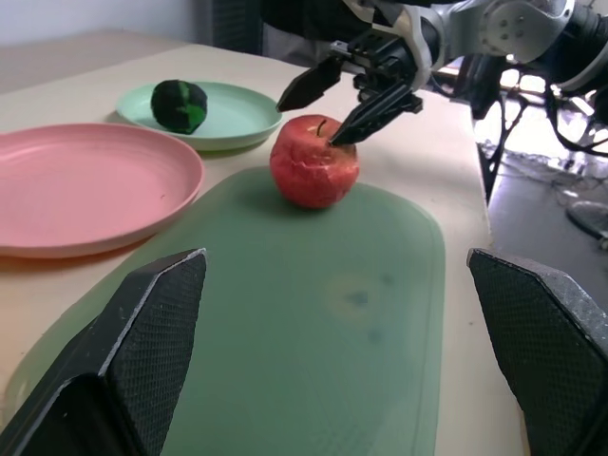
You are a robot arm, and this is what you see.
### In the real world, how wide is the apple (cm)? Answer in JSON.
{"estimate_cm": 7.3}

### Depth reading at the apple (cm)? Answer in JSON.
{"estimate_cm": 29.0}

